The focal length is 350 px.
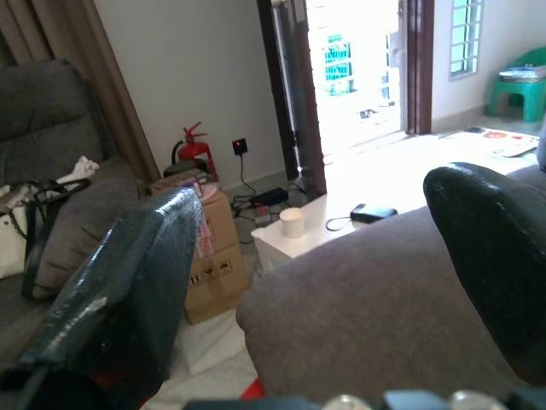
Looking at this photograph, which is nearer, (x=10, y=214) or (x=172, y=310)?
(x=172, y=310)

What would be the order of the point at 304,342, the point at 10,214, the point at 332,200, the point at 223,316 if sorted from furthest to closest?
the point at 223,316 > the point at 332,200 > the point at 10,214 > the point at 304,342

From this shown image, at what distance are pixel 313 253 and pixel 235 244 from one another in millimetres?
673

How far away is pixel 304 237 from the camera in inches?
36.56

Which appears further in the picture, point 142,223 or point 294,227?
point 294,227

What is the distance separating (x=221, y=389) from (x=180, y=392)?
0.120m

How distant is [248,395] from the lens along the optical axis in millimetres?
439

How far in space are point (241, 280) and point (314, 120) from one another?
1.944ft

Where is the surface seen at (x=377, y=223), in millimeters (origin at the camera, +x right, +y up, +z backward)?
(170, -33, -555)

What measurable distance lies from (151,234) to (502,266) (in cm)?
7.3

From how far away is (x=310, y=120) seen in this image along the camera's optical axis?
3.427 feet

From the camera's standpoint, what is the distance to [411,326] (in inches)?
15.59

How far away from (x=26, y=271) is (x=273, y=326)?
659mm

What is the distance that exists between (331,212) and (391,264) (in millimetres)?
563

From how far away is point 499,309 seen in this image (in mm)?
75

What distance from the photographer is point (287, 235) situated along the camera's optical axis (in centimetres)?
95.0

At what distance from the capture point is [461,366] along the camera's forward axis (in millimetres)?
382

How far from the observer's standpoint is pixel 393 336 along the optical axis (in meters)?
0.388

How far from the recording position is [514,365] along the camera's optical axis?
0.236 ft

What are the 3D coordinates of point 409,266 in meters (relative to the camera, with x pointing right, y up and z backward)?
(0.179, -0.083, -0.448)

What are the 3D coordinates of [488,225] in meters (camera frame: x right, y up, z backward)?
(0.047, -0.005, -0.075)

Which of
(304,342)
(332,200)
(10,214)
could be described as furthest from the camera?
(332,200)

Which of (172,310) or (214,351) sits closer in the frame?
(172,310)
